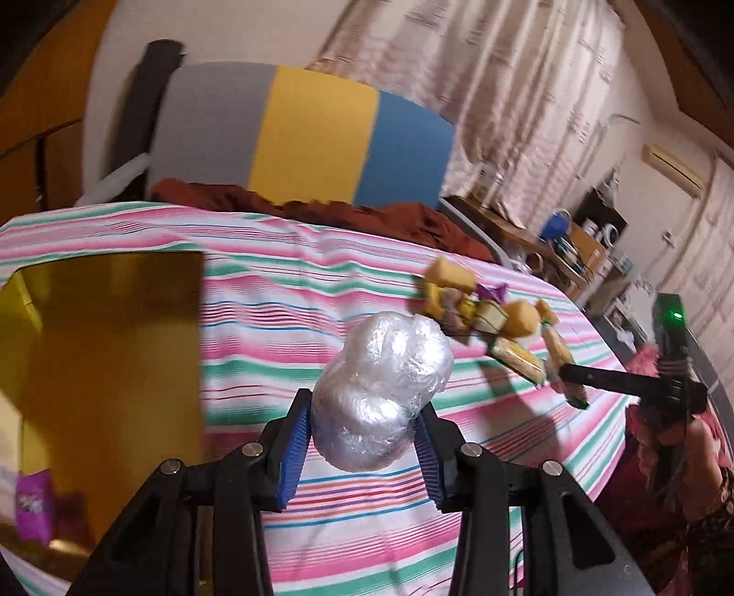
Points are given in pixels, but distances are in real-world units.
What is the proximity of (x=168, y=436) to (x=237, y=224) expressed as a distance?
0.314 metres

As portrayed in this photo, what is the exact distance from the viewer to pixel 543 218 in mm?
1470

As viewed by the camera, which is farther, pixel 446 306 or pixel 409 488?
pixel 446 306

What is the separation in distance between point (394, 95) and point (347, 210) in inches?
29.61

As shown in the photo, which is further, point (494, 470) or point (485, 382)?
point (485, 382)

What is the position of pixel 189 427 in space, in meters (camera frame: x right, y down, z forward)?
(-0.122, 0.077, 0.164)

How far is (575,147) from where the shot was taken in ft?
3.671

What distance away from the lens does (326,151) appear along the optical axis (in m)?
0.795

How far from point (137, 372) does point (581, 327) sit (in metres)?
0.905

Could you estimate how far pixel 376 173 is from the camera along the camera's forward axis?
2.937 feet

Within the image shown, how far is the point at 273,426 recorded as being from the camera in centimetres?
8.8

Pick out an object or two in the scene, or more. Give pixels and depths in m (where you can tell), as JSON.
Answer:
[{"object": "cluttered shelf", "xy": [582, 242], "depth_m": 1.665}, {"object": "yellow box", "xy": [114, 348]}, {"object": "purple packet", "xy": [31, 504]}, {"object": "rumpled rust-red fabric", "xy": [321, 206], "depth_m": 0.466}, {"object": "striped cloth", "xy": [284, 293], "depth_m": 0.284}]

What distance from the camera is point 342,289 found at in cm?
34.0

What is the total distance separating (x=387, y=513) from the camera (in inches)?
6.31

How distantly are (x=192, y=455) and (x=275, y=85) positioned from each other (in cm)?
96.2

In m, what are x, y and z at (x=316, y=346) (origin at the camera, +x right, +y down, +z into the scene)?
(-0.040, 0.024, 0.255)

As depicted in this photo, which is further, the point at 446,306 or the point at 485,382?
the point at 446,306

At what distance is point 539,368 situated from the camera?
0.334 meters
